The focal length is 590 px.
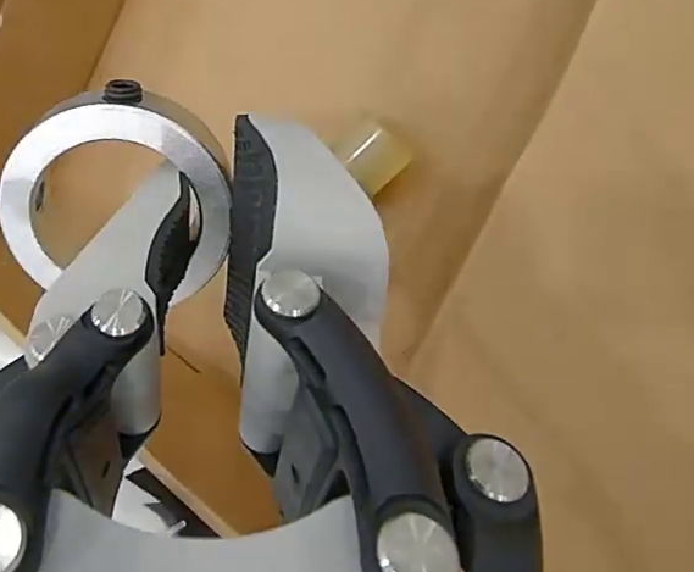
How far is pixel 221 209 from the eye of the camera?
0.122 meters

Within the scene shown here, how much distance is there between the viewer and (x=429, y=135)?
8.78 inches

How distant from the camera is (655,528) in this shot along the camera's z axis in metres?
0.168

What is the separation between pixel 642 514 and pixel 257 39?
208 mm

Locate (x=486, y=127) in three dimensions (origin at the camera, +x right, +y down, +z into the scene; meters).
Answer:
(0.049, -0.057, 0.216)

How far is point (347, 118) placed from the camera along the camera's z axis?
0.232 m

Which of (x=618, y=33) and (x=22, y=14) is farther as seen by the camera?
(x=22, y=14)

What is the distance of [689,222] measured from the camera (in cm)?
15.4

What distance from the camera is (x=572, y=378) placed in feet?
0.536

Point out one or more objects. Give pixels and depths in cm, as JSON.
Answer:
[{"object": "small pale cylinder", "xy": [373, 153], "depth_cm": 22.2}, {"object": "steel shaft collar", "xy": [21, 196], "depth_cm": 11.8}]

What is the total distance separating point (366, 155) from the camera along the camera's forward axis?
8.76 inches

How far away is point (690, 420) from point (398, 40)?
15.2 centimetres

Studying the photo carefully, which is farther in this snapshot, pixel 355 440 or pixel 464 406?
pixel 464 406

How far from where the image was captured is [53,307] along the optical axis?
0.280 feet

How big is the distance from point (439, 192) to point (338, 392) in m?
0.154

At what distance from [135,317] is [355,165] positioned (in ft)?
0.498

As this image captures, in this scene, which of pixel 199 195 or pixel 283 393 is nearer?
pixel 283 393

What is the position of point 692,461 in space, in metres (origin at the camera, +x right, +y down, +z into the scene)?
(0.081, 0.041, 0.164)
